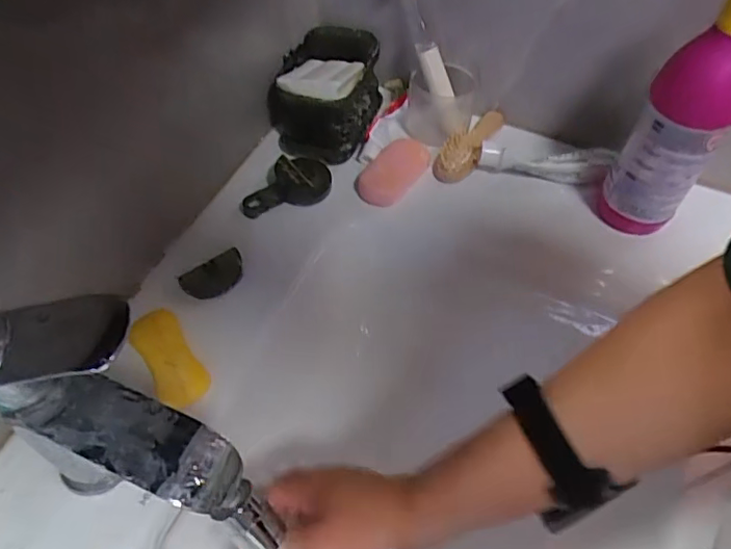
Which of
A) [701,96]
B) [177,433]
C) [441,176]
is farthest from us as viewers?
[441,176]

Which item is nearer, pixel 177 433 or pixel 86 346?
pixel 86 346

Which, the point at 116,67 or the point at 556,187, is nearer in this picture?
the point at 556,187

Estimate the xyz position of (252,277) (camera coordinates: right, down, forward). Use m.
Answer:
(-0.102, 0.002, 0.529)

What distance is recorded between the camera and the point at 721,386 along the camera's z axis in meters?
0.305

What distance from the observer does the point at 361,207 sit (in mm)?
594

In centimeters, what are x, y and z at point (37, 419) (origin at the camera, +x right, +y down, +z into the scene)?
(-17.1, 7.5, 31.1)

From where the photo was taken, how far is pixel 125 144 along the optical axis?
0.769 metres

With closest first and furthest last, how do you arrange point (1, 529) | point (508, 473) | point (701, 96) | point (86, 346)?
point (86, 346), point (508, 473), point (1, 529), point (701, 96)

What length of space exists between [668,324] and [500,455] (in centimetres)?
12.4

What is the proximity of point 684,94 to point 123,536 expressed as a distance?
0.526 metres

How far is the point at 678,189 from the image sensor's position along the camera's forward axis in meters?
0.513

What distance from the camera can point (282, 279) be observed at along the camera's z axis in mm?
534

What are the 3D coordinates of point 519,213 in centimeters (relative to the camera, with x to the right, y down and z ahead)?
(16.0, -6.3, 59.9)

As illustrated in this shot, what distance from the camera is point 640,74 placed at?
0.572m

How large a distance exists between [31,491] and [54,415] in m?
0.137

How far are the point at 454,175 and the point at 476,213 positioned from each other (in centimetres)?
4.7

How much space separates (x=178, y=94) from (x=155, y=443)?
518 mm

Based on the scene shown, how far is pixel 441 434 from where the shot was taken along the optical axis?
0.546m

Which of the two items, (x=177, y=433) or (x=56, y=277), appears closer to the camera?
(x=177, y=433)

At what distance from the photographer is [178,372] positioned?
457 millimetres

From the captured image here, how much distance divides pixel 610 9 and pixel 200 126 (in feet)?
1.604

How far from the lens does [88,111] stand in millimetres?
729
